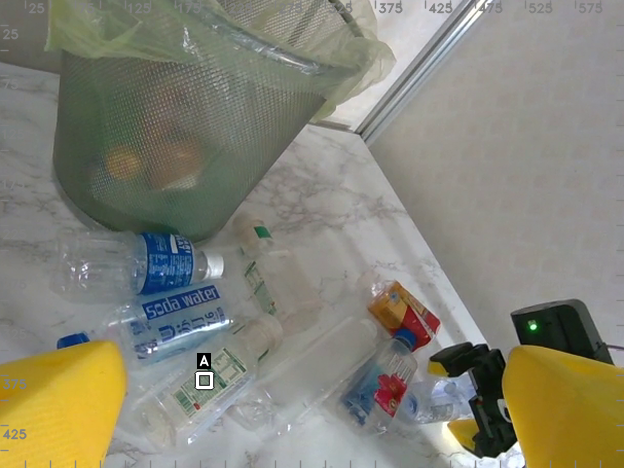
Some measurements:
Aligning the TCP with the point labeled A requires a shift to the left.
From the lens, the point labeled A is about 14 in away.
